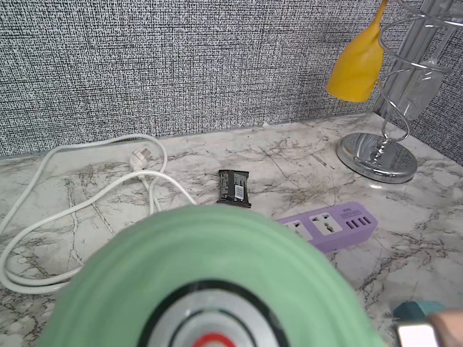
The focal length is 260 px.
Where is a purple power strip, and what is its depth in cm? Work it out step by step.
Location: (340, 226)
Edges: (324, 208), (334, 250)
Span in pixels = √((334 - 324)² + (250 - 208)²) = 43 px
Actual span ≈ 5.6 cm
Depth = focal length × actual span / span in pixels = 260 × 5.6 / 43 = 33.9 cm
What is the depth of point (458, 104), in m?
0.562
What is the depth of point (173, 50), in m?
0.484
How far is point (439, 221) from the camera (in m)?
0.409
